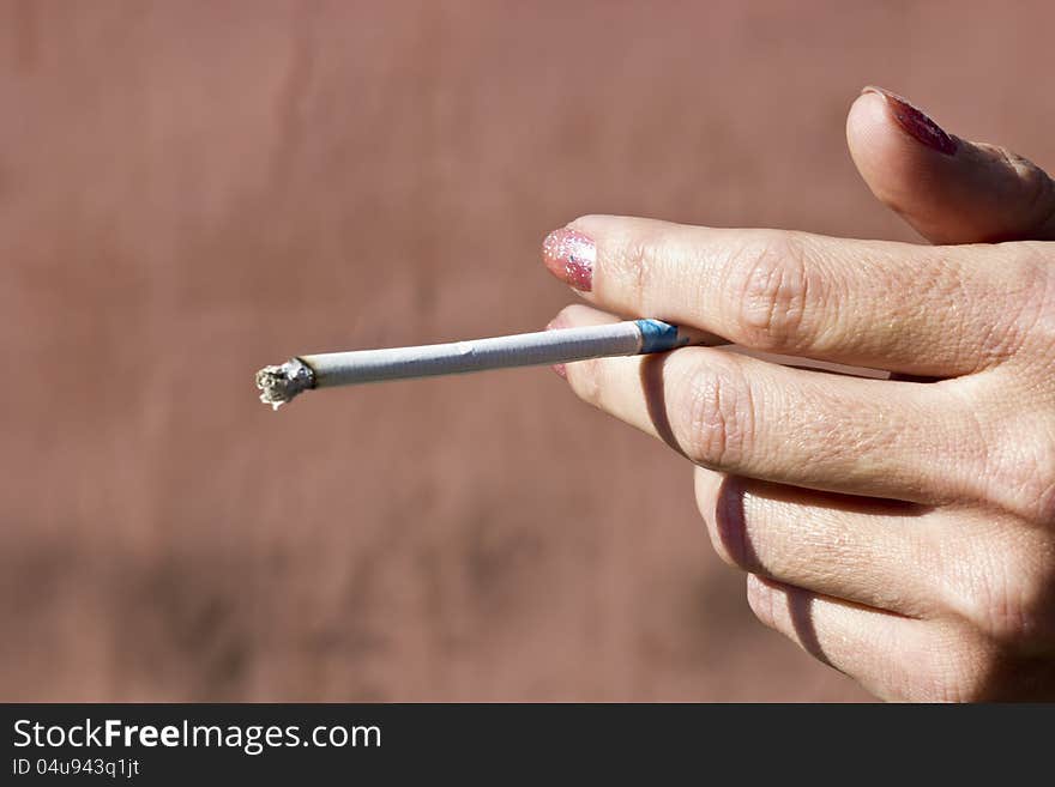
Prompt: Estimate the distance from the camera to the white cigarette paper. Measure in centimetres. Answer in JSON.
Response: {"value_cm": 26.2}

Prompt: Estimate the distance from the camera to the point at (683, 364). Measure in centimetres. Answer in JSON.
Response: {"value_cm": 30.0}

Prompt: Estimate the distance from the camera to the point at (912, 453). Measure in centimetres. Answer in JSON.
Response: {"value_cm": 28.3}

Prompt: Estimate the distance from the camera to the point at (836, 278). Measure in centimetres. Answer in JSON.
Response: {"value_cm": 28.5}

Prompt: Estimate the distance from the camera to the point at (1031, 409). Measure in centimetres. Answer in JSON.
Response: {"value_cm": 28.2}

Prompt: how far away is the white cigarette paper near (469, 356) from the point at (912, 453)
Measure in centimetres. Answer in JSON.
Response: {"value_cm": 7.9}

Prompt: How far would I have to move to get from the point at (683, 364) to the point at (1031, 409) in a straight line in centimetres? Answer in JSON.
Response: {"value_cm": 6.0}

